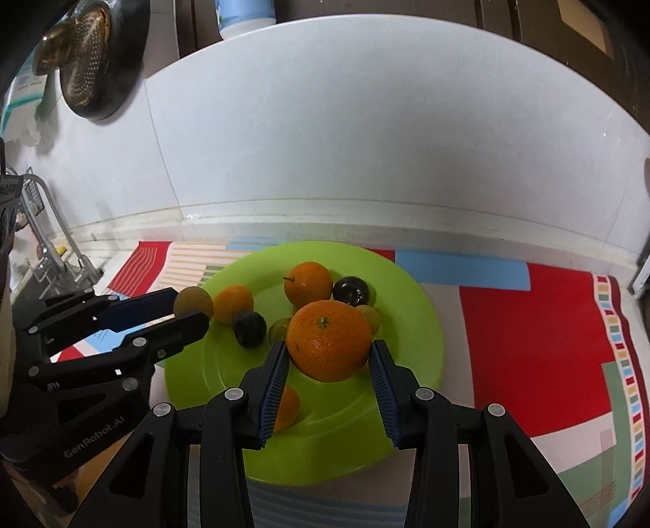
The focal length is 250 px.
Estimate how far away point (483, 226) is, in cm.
21.8
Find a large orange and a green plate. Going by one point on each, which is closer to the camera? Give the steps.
Large orange: at (328, 334), depth ~ 10.3 cm
Green plate: at (337, 437), depth ~ 12.9 cm
Compare the depths: 10.3 < 12.9
Closer to the camera: large orange
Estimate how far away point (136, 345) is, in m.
0.087
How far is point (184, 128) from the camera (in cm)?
20.5
